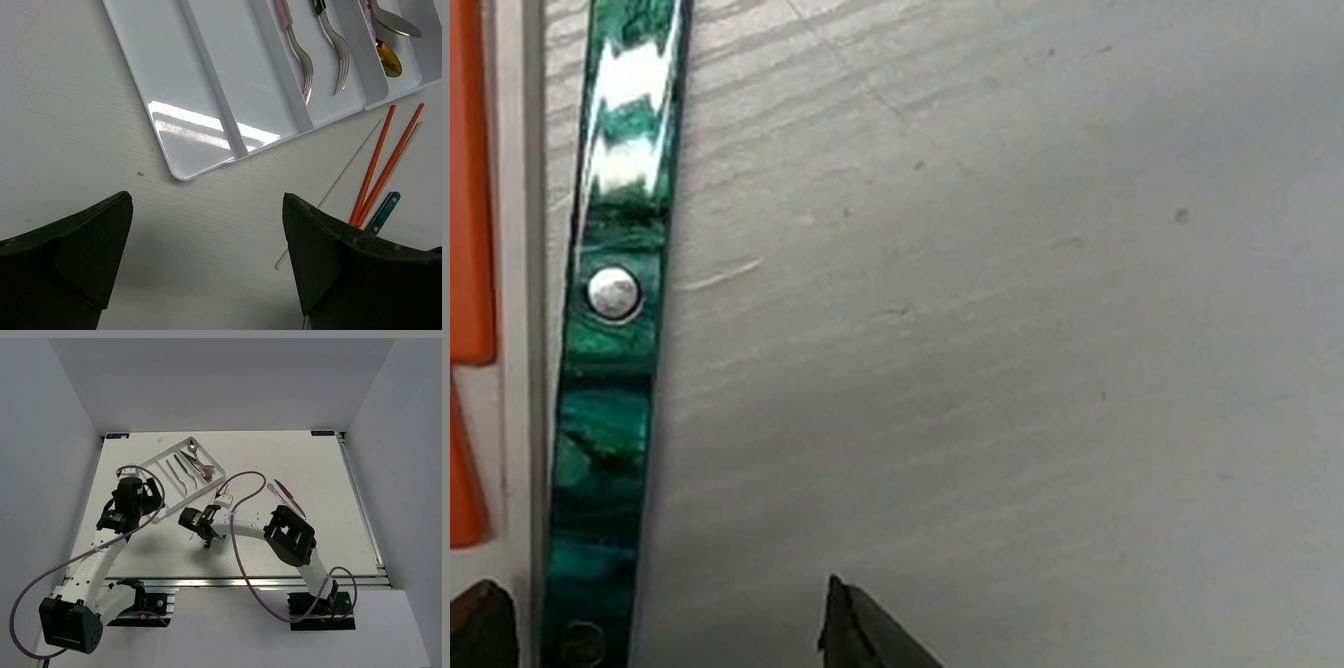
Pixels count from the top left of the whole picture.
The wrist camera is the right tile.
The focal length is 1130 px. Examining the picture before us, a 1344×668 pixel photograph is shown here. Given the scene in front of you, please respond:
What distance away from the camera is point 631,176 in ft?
0.46

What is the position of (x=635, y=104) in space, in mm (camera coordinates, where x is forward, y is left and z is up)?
(140, 32, 28)

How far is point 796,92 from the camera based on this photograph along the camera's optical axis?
14.9 centimetres

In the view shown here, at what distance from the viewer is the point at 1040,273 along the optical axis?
0.16m

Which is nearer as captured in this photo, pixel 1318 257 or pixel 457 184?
pixel 457 184

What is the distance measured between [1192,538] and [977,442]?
3.3 centimetres

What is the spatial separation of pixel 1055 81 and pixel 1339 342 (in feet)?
0.17

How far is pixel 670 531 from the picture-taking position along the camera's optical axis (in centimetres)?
15.1

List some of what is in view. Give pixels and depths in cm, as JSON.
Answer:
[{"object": "teal-handled fork", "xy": [604, 331], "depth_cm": 14.0}]

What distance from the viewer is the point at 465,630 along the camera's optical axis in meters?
0.12

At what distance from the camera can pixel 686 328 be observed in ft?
0.49

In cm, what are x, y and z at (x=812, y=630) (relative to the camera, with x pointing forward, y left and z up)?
(15.5, 1.2, -4.1)

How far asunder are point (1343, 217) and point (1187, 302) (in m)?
0.02

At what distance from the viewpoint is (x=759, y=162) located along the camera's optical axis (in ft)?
0.49

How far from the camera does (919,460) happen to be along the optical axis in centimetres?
15.5

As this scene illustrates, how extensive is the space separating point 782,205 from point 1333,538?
0.293 feet
